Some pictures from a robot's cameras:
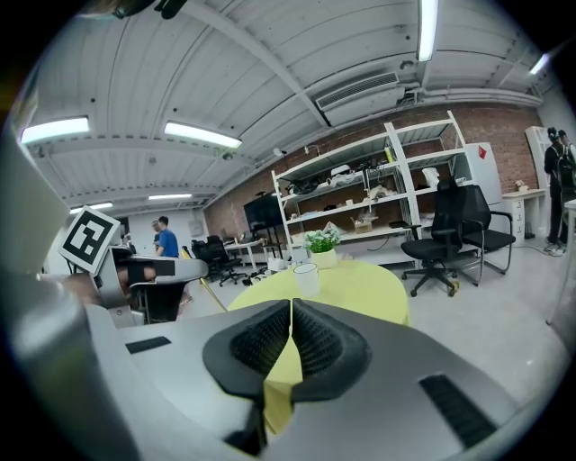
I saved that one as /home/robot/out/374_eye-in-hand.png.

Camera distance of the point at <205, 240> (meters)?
Close to 5.91 m.

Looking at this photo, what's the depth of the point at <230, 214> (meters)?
The point at <230, 214> sits about 4.70 m away.

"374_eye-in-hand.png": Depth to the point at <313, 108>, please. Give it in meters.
1.92 m or so.

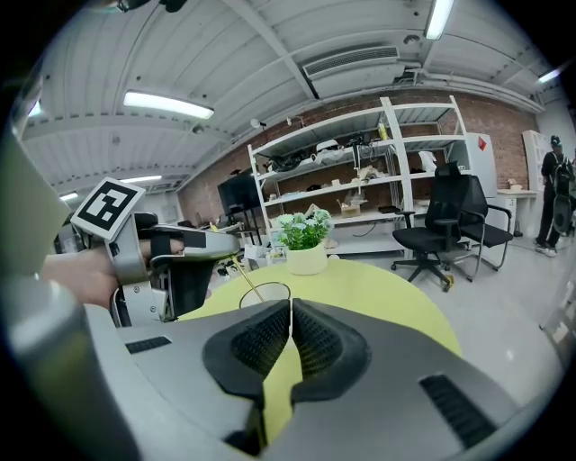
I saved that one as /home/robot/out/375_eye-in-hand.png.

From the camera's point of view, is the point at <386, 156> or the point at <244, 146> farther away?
The point at <244, 146> is deeper.

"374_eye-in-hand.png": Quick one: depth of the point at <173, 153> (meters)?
2.18 m.

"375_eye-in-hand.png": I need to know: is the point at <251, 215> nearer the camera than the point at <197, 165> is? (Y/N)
Y

